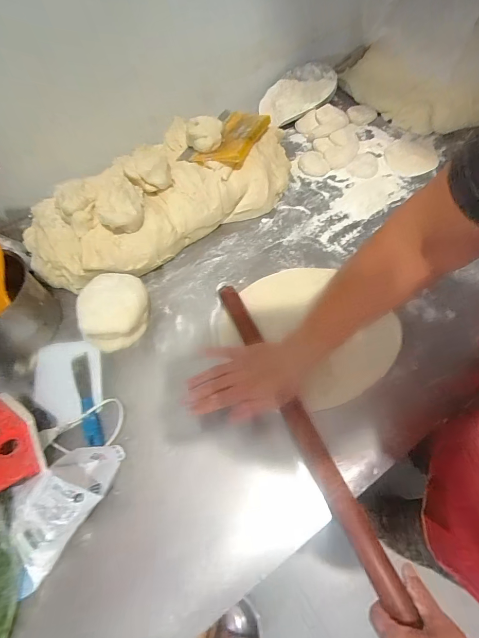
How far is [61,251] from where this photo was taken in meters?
0.554

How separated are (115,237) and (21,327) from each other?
0.636 ft

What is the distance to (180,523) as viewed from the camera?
41.6 cm

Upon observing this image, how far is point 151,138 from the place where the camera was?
0.816 metres

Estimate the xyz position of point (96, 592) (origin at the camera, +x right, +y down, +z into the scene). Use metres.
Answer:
(-0.159, 0.305, 0.387)

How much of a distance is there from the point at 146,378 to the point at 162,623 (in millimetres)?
279

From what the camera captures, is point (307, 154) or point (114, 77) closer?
point (114, 77)

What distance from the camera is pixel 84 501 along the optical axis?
1.206ft

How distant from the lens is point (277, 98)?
76.6 centimetres

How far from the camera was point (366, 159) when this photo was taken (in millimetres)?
681

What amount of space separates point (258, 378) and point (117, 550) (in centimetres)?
26.0

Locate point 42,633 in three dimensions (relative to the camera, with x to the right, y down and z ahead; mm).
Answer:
(-210, 336, 374)

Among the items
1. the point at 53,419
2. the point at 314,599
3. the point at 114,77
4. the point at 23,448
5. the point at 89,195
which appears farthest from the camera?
the point at 314,599

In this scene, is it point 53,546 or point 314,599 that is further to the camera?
point 314,599

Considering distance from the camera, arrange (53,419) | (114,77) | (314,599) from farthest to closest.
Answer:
(314,599) → (114,77) → (53,419)

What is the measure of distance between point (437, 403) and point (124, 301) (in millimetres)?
470

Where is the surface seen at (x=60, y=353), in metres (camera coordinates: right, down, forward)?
(-0.280, 0.053, 0.529)

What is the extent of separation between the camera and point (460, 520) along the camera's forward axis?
47.4cm

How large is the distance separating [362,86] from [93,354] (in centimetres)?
86.0

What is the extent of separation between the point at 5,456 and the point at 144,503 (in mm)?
171

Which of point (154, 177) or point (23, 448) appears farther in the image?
point (154, 177)

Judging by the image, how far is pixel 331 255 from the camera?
57.6 centimetres

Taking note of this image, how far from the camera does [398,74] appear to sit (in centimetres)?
73.7
